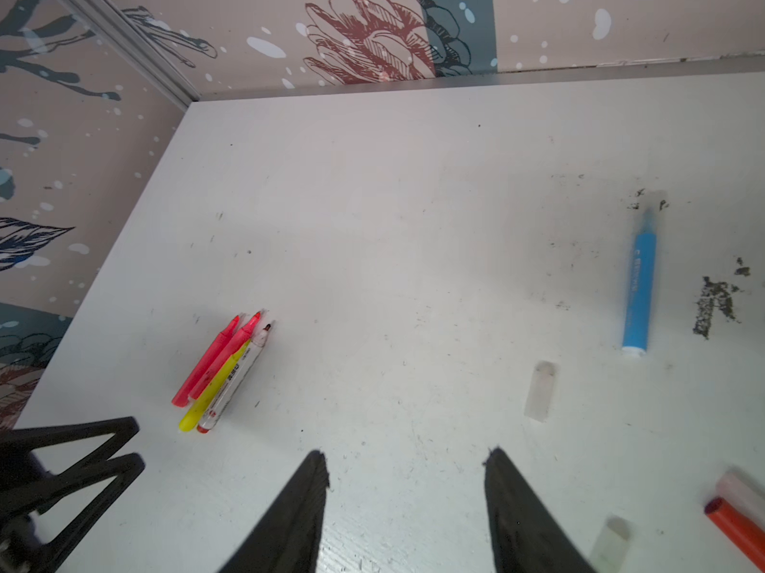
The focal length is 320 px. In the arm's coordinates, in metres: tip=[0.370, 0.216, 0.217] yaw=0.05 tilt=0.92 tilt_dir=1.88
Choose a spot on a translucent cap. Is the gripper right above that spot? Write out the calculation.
Translucent cap: at (755, 495)
Going straight down, the gripper lands at: (482, 441)
Offset right in the picture ≈ 0.173 m
Offset up in the picture ≈ -0.031 m
Picture right, in the arm's axes = (cos(yaw), sin(yaw)) = (cos(0.05), sin(0.05)) = (0.999, 0.050)
Picture up, in the arm's axes = (-sin(yaw), cos(yaw)) = (-0.050, 0.999)
Move = offset right * picture right + offset up * picture up = 0.173 * (0.999, 0.050) + (-0.031) * (-0.050, 0.999) = (0.174, -0.022) m
Goal = tip + move = (0.370, 0.216) + (0.174, -0.022) = (0.544, 0.194) m
Length of the move = sqrt(0.174^2 + (-0.022)^2) = 0.175 m
Lined up (within 0.02 m)? 0.175 >= 0.02, so no
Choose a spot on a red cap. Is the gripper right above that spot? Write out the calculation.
Red cap: at (750, 538)
Going straight down, the gripper lands at: (482, 441)
Offset right in the picture ≈ 0.157 m
Offset up in the picture ≈ -0.050 m
Picture right, in the arm's axes = (cos(yaw), sin(yaw)) = (cos(0.05), sin(0.05)) = (0.999, 0.050)
Picture up, in the arm's axes = (-sin(yaw), cos(yaw)) = (-0.050, 0.999)
Move = offset right * picture right + offset up * picture up = 0.157 * (0.999, 0.050) + (-0.050) * (-0.050, 0.999) = (0.159, -0.042) m
Goal = tip + move = (0.370, 0.216) + (0.159, -0.042) = (0.529, 0.174) m
Length of the move = sqrt(0.159^2 + (-0.042)^2) = 0.164 m
Lined up (within 0.02 m)? 0.164 >= 0.02, so no
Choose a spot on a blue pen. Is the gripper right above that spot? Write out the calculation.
Blue pen: at (639, 291)
Going straight down, the gripper lands at: (482, 441)
Offset right in the picture ≈ 0.137 m
Offset up in the picture ≈ 0.102 m
Picture right, in the arm's axes = (cos(yaw), sin(yaw)) = (cos(0.05), sin(0.05)) = (0.999, 0.050)
Picture up, in the arm's axes = (-sin(yaw), cos(yaw)) = (-0.050, 0.999)
Move = offset right * picture right + offset up * picture up = 0.137 * (0.999, 0.050) + 0.102 * (-0.050, 0.999) = (0.132, 0.109) m
Goal = tip + move = (0.370, 0.216) + (0.132, 0.109) = (0.502, 0.325) m
Length of the move = sqrt(0.132^2 + 0.109^2) = 0.171 m
Lined up (within 0.02 m)? 0.171 >= 0.02, so no
